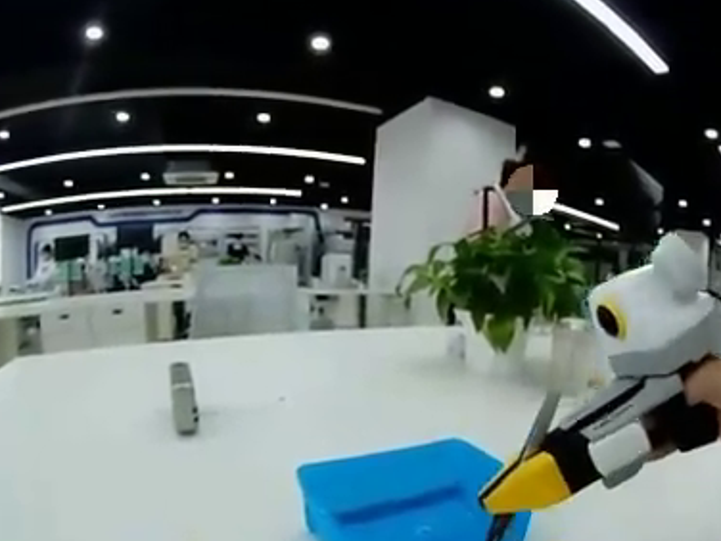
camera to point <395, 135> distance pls 3.87m
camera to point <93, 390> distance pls 0.61m
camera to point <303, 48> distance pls 2.88m
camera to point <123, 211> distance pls 4.81m
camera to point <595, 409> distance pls 0.21m
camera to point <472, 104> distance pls 3.54m
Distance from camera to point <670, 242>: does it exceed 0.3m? no
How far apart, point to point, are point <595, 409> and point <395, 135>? 3.93m
